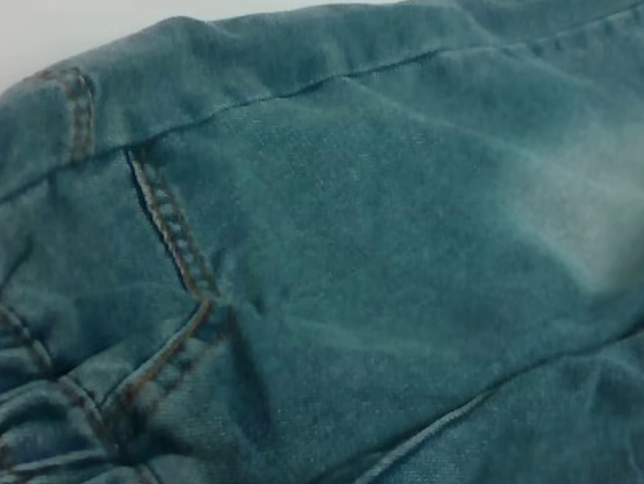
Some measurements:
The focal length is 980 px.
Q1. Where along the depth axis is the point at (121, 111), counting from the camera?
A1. Approx. 292 mm

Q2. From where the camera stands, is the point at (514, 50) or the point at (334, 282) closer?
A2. The point at (334, 282)

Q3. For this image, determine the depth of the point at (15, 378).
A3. Approx. 220 mm

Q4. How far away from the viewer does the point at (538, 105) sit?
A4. Approx. 427 mm

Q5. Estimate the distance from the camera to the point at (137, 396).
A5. Approx. 235 mm

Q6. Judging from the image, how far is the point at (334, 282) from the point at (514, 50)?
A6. Approx. 184 mm

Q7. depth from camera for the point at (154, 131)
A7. Approx. 305 mm

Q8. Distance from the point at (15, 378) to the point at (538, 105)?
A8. Approx. 277 mm

